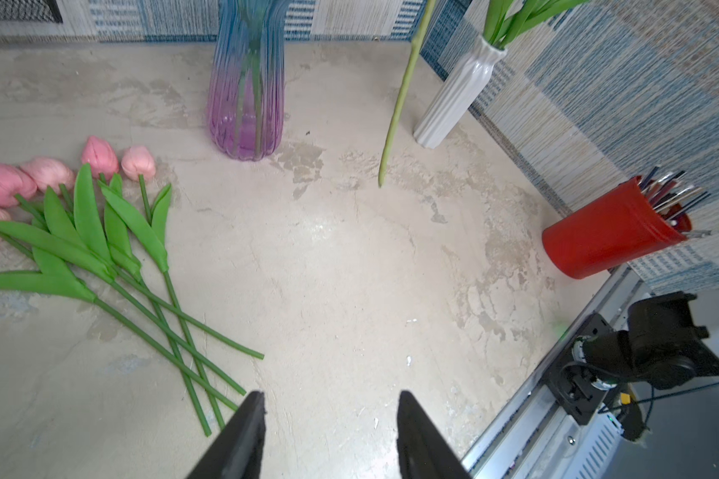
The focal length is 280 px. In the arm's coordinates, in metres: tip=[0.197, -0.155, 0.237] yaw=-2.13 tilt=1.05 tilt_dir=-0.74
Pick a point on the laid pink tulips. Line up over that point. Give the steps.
Laid pink tulips: at (50, 187)
Where the gripper would land: (267, 424)
Error right in the picture ≈ -0.244 m
Error up in the picture ≈ 0.194 m
Picture right, in the arm's axes = (cos(yaw), sin(yaw)) = (cos(-2.13), sin(-2.13)) = (-0.531, -0.848)
Picture up, in the arm's axes = (-sin(yaw), cos(yaw)) = (0.848, -0.531)
Move = error right × picture right + error up × picture up = -0.244 × (-0.531, -0.848) + 0.194 × (0.848, -0.531) = (0.294, 0.104) m
Goal = tip + move = (0.197, -0.155) + (0.294, 0.104) = (0.491, -0.051) m
Length of the move = √(0.294² + 0.104²) = 0.312 m
Lined up already (within 0.02 m)? 0.312 ≥ 0.02, so no
